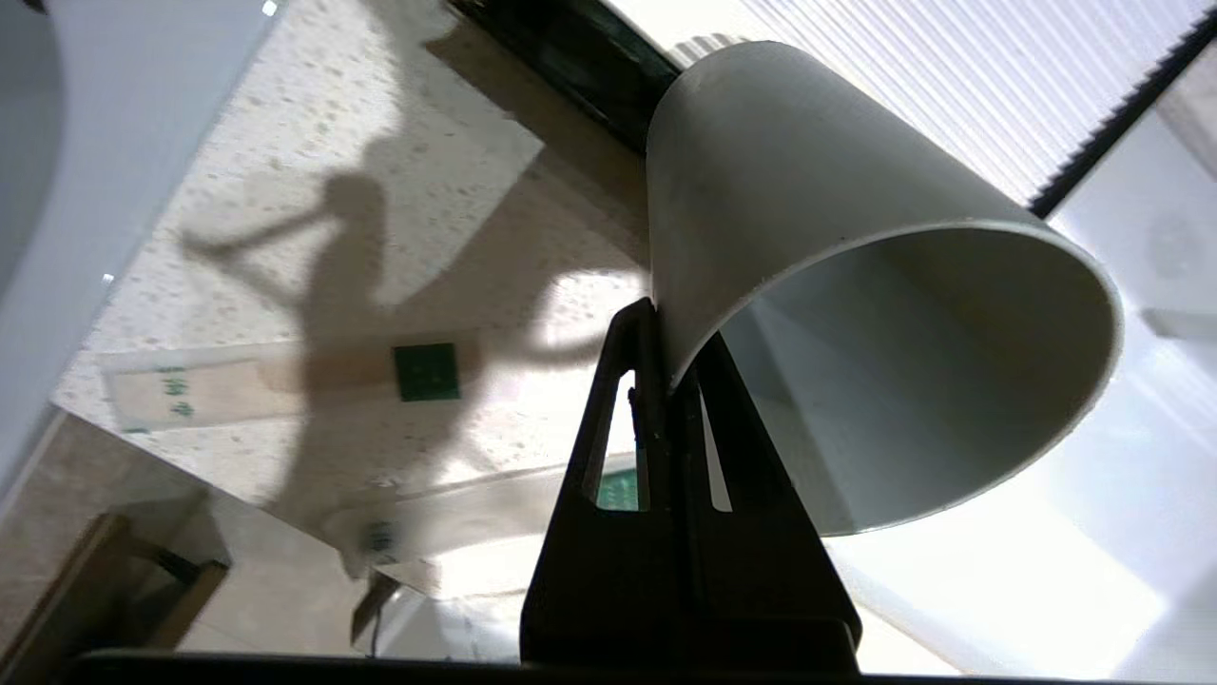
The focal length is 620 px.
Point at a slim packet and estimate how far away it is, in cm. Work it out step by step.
Pixel: (426, 372)
Opposite edges: (109, 394), (483, 360)
Span in the image = √((483 - 109)² + (394 - 360)²) = 376 px
Actual span ≈ 17.2 cm
Distance = focal length × actual span / span in the image = 620 × 17.2 / 376 = 28.4 cm
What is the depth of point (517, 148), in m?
0.265
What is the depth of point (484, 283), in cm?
28.4
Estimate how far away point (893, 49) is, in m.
0.210
